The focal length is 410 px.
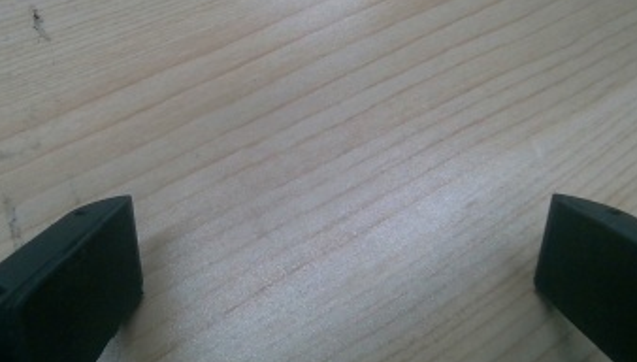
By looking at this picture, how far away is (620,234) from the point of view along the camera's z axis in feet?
0.249

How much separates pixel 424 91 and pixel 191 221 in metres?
0.084

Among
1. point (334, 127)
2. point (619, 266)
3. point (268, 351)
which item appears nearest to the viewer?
point (619, 266)

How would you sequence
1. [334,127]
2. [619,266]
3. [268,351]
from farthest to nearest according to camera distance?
1. [334,127]
2. [268,351]
3. [619,266]

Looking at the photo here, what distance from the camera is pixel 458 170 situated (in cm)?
12.5

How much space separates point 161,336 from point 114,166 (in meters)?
0.051

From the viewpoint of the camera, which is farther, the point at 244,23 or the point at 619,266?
the point at 244,23

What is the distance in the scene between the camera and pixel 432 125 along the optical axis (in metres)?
0.131

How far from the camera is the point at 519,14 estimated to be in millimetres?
154

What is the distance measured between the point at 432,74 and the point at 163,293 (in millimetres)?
108

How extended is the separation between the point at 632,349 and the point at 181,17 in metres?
0.151

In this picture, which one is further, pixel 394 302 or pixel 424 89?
pixel 424 89

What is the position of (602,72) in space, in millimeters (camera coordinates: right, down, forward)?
(96, -37, 144)

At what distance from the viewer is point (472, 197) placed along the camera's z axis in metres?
0.122

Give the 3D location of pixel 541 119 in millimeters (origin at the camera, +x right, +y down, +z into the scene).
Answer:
(71, -19, 134)

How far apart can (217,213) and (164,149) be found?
26 mm

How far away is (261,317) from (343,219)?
1.37 inches

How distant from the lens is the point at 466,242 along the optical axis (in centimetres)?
11.6

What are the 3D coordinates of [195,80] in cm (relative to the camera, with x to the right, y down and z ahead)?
(-4.0, -3.3, 13.1)

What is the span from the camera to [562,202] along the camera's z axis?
0.289 feet

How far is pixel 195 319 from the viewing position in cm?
10.2

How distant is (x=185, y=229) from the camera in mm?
112
